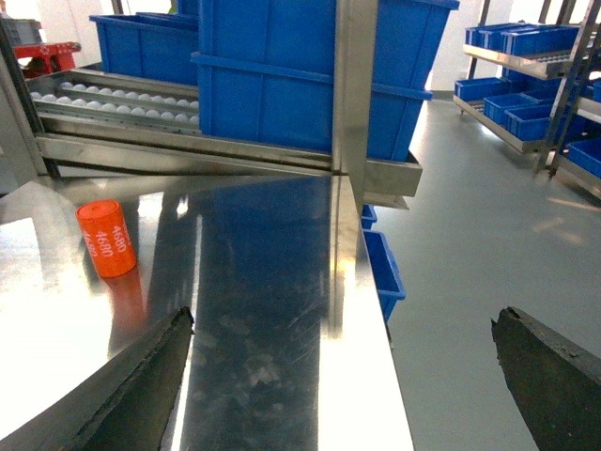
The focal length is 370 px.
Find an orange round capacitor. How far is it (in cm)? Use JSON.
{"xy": [100, 220], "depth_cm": 41.9}
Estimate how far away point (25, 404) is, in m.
0.309
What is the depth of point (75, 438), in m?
0.061
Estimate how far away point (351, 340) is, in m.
0.372
